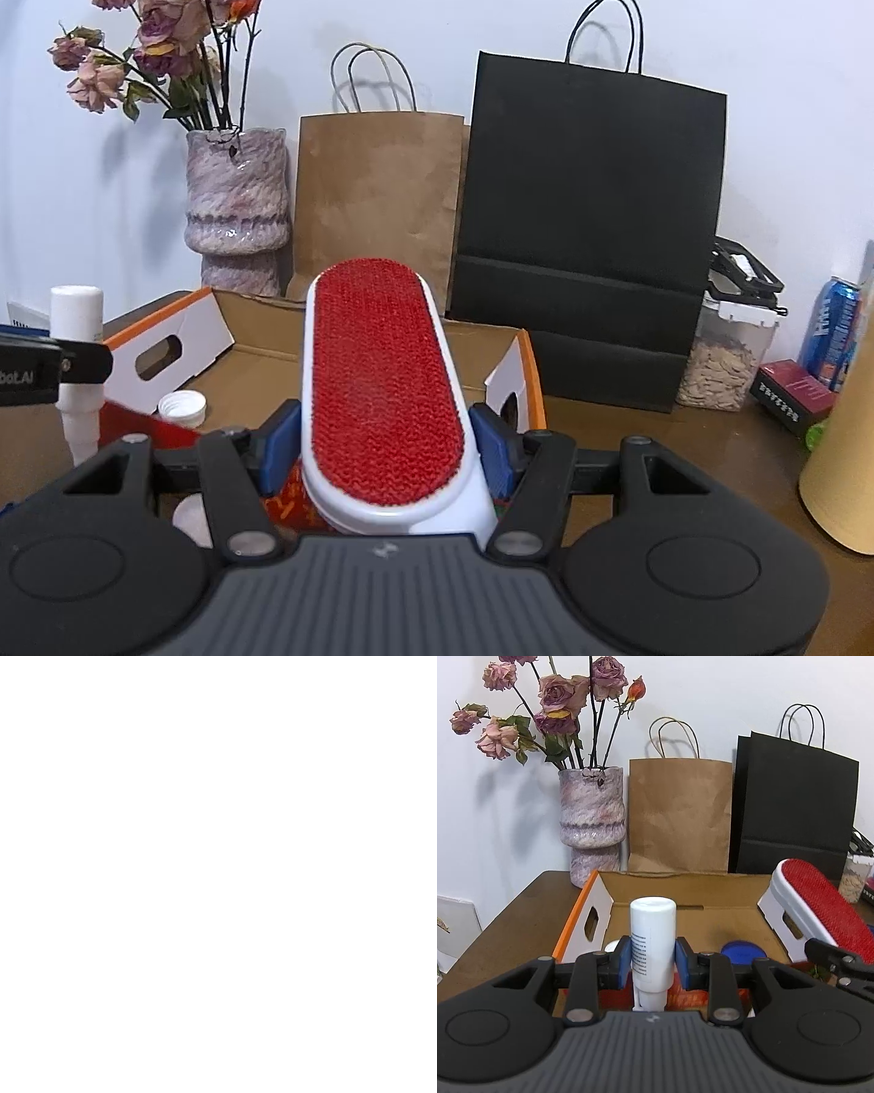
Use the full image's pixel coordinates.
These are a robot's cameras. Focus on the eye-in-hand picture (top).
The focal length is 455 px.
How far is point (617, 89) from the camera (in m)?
0.34
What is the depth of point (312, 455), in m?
0.12
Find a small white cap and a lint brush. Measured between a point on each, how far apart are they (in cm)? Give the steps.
Small white cap: pixel (182, 407), depth ≈ 33.7 cm
Lint brush: pixel (381, 388), depth ≈ 13.3 cm
Gap across the image ≈ 17.6 cm
Depth gap = 33.7 - 13.3 = 20.4 cm
Distance = √(gap across the image² + depth gap²) = √(17.6² + 20.4²) = 26.9 cm
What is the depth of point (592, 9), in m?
0.40
